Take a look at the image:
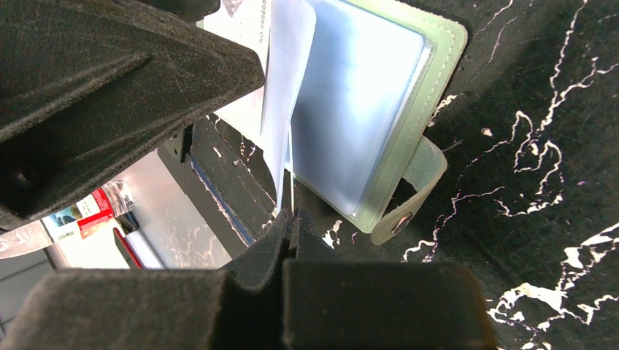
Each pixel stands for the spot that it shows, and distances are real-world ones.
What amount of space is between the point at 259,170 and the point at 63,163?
5.52 inches

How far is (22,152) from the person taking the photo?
3.29 inches

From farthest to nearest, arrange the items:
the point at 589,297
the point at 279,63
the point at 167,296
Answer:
1. the point at 279,63
2. the point at 589,297
3. the point at 167,296

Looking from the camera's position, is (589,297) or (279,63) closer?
(589,297)

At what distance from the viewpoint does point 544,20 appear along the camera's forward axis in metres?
0.091

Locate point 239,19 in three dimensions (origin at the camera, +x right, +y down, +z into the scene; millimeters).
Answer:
(-38, -84, 167)

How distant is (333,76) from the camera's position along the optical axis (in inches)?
5.51

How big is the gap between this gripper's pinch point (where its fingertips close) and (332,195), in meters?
0.030

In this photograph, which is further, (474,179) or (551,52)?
(474,179)

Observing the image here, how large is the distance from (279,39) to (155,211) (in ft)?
1.341

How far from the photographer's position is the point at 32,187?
0.086 m

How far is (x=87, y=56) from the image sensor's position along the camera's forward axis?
7.7 centimetres

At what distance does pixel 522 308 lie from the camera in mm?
127

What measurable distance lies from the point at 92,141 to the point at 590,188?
151mm

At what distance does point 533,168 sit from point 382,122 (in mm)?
56

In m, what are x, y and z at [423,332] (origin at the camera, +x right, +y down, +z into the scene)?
(0.010, 0.014, 0.029)

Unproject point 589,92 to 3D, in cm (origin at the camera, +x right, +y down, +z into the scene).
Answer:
(8.0, -2.4, 9.0)

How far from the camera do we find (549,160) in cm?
10.2

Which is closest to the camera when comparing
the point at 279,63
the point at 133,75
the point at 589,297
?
the point at 133,75

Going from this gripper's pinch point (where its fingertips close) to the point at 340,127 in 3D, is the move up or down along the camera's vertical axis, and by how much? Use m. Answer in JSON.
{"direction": "up", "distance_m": 0.041}

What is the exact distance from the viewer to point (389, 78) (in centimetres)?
12.3

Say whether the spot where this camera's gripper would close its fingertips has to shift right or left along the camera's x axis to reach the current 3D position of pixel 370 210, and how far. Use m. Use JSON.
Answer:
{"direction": "right", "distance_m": 0.038}

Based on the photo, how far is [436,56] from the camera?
0.363ft

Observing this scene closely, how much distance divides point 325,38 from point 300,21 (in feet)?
0.042

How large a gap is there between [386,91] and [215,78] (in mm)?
67

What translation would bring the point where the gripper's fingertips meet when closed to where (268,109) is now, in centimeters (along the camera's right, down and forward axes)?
(-1.5, -5.6, 2.6)

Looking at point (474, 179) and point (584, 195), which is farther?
point (474, 179)
